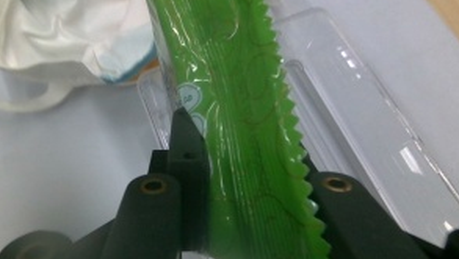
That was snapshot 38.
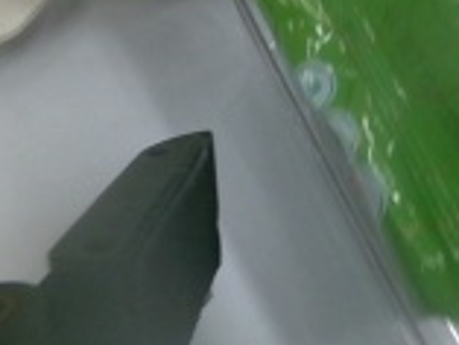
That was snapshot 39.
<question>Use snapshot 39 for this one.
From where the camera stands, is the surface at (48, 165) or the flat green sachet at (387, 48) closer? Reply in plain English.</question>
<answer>The flat green sachet at (387, 48) is closer.</answer>
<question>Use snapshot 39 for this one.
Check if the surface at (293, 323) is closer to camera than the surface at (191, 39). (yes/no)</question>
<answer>Yes</answer>
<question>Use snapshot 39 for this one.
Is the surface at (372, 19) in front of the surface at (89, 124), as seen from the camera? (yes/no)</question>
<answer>Yes</answer>
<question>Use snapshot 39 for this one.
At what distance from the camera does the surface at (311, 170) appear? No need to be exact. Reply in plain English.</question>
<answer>It's 9 in away.</answer>
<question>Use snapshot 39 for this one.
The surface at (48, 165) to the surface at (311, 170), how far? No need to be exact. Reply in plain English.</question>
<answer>The distance is about 4 in.</answer>
